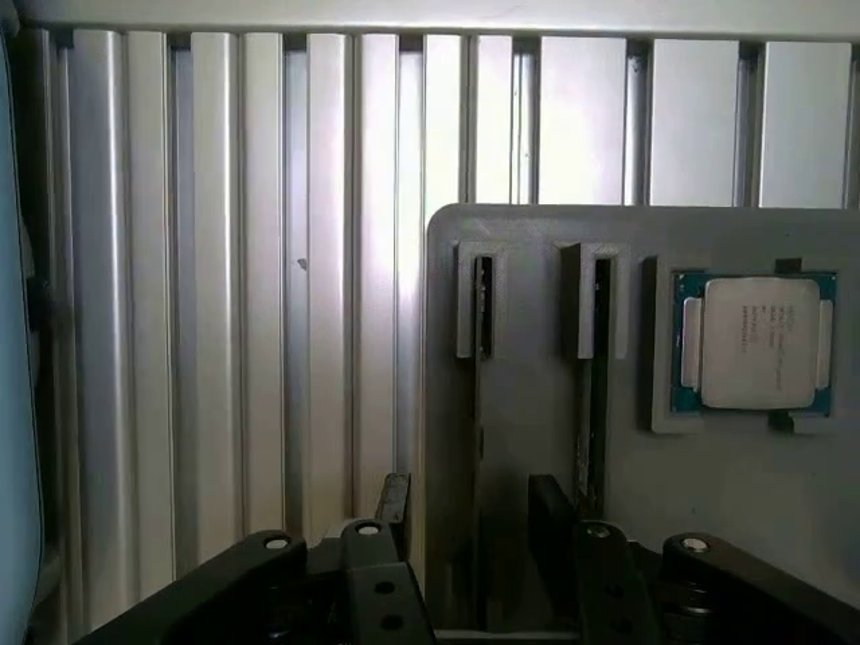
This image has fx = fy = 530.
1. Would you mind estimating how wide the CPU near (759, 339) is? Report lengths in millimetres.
49 mm
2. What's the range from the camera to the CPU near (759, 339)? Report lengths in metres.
0.166 m
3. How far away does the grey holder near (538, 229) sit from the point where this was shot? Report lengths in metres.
0.178 m
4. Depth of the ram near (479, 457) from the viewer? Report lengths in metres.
0.179 m
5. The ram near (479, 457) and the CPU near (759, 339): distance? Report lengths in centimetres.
9.8 cm
